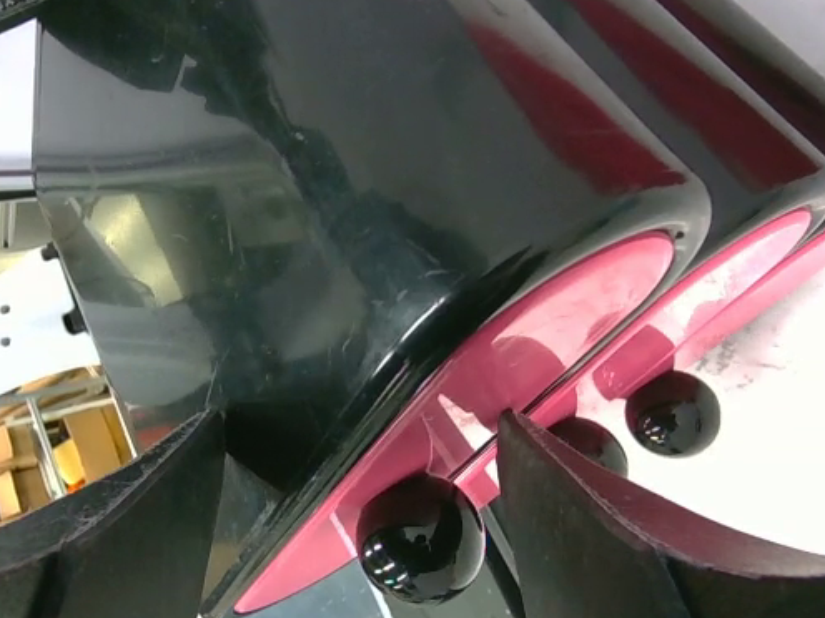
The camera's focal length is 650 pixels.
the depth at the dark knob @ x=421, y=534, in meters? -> 0.14
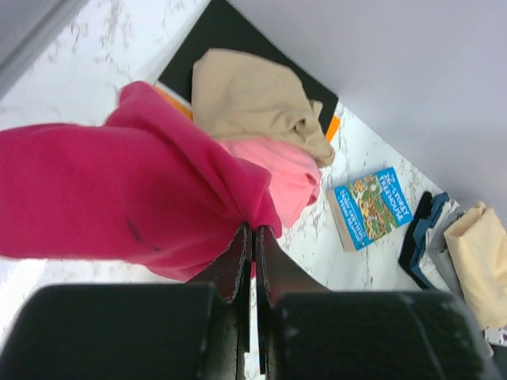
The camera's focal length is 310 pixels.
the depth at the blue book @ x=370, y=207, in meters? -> 0.65
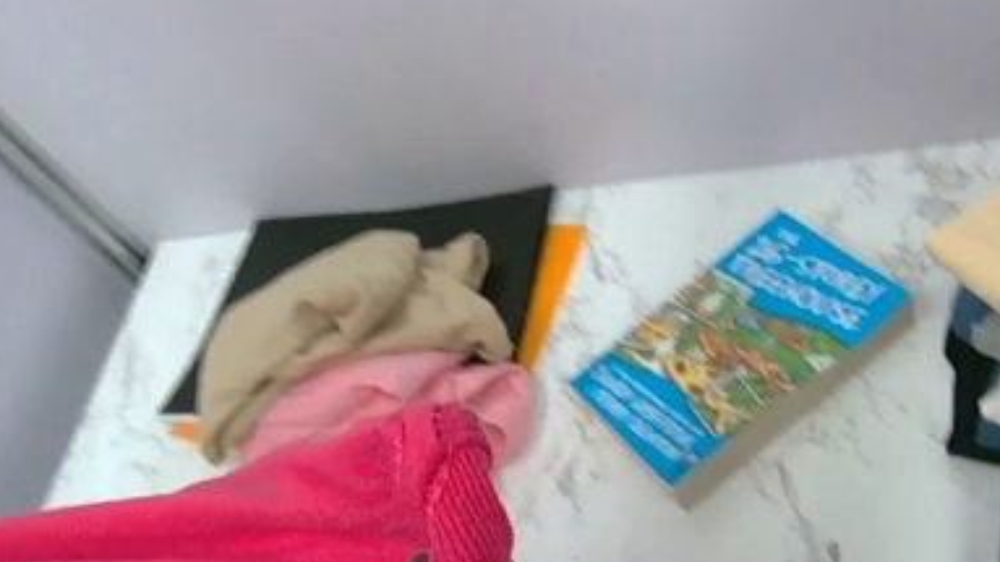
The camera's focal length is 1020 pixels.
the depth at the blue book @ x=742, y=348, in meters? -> 0.68
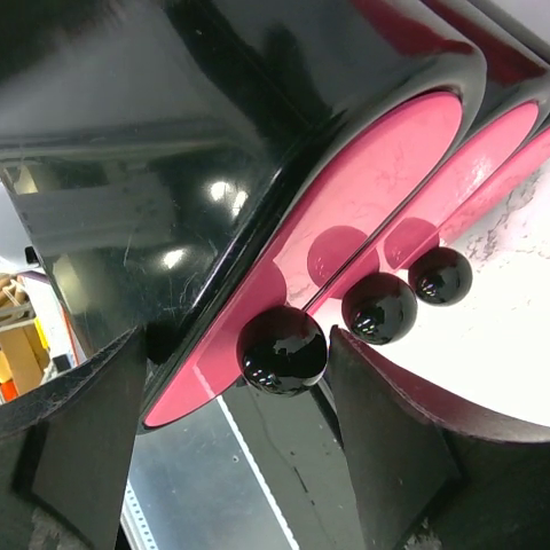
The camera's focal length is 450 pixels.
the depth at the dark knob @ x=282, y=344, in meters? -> 0.14
